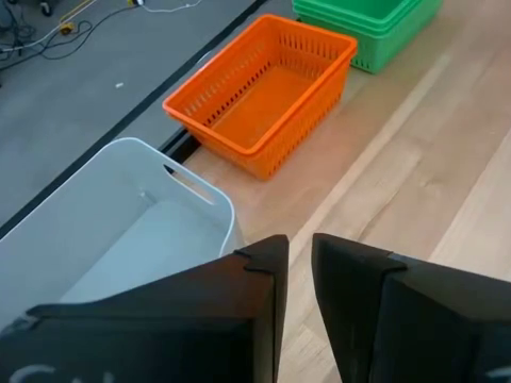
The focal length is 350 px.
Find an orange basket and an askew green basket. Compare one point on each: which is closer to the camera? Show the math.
Orange basket: at (256, 100), depth ≈ 38.0 cm
Askew green basket: at (385, 21), depth ≈ 32.7 cm
Compare the depths: 32.7 < 38.0
Closer: askew green basket
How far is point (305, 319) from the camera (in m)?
0.252
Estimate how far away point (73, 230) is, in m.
0.287
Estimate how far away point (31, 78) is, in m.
1.945
